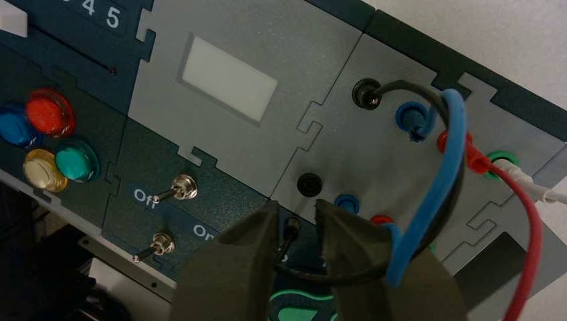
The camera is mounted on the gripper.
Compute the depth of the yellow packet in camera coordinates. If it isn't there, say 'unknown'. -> unknown
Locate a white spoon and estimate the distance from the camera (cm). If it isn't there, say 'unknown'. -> unknown
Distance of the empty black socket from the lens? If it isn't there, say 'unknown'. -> 15.6 cm
